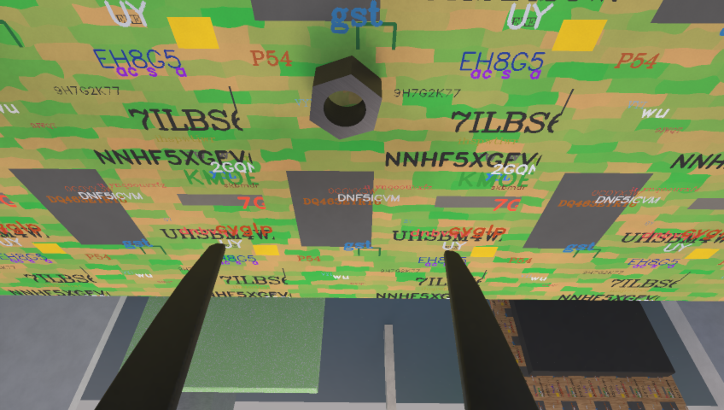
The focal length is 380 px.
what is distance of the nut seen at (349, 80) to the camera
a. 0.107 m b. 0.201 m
b. 0.201 m

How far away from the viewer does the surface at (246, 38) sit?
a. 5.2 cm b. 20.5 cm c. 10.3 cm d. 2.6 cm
b. 20.5 cm

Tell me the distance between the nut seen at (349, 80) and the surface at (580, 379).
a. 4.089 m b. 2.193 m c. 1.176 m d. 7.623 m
b. 2.193 m

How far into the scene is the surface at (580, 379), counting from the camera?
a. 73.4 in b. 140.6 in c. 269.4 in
a. 73.4 in

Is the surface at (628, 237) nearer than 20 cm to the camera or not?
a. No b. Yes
a. No

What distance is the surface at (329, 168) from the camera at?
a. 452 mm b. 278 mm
b. 278 mm

